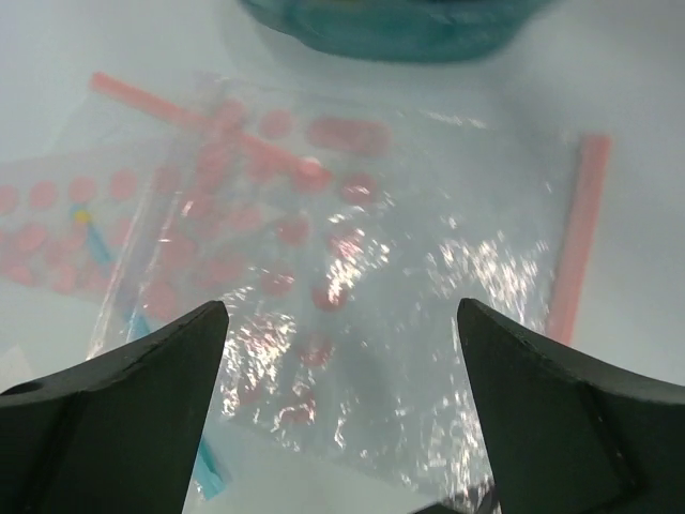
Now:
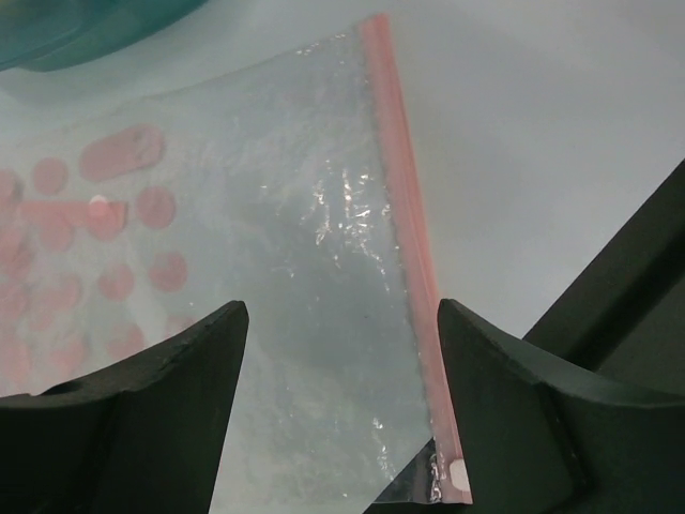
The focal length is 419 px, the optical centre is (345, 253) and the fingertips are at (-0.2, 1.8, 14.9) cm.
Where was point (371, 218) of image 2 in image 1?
[535, 276]
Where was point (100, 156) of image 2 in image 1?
[329, 130]
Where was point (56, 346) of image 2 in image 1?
[215, 257]
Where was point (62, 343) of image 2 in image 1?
[221, 257]
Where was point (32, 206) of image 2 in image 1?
[250, 140]
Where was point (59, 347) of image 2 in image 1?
[217, 259]
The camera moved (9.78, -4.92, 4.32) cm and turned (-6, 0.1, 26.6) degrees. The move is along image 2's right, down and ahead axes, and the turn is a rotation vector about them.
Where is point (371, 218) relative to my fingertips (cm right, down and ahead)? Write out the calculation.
Same point in image 1: (535, 276)
Lens distortion: small
Corrected for the turn = (535, 276) rotated by (6, -0.1, -26.6) degrees = (516, 145)
Disparity in x = 516 - 371 = 145 px
Pixels from centre = 516 - 345 = 171 px
Depth = (focal length * move right - pixels from centre * move ahead) / disparity = (419 * 9.78 - 171 * 4.32) / 145 = (4097.82 - 738.72) / 145 = 3359.1 / 145 = 23.2 cm
Right of the camera = (x - centre x) * depth / focal length = (371 - 345) * 23.2 / 419 = 1.4 cm
Down from the camera = (y - centre y) * depth / focal length = (218 - 253) * 23.2 / 419 = -1.9 cm
From the fingertips = (right, down, depth) - fingertips = (1.4, -1.9, 23.2) - (-0.2, 1.8, 14.9) = (1.6, -3.7, 8.3) cm
Between the fingers? no
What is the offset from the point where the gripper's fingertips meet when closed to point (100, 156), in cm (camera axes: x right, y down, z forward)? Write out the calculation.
Same point in image 1: (329, 130)
Lens distortion: small
Corrected for the turn = (329, 130) rotated by (6, -0.1, -26.6) degrees = (262, 104)
Disparity in x = 262 - 100 = 162 px
Pixels from centre = 262 - 345 = -83 px
Depth = (focal length * move right - pixels from centre * move ahead) / disparity = (419 * 9.78 - (-83) * 4.32) / 162 = (4097.82 - (-358.56)) / 162 = 4456.38 / 162 = 27.5 cm
Right of the camera = (x - centre x) * depth / focal length = (100 - 345) * 27.5 / 419 = -16.1 cm
Down from the camera = (y - centre y) * depth / focal length = (156 - 253) * 27.5 / 419 = -6.4 cm
From the fingertips = (right, down, depth) - fingertips = (-16.1, -6.4, 27.5) - (-0.2, 1.8, 14.9) = (-15.9, -8.2, 12.6) cm
Between the fingers? no
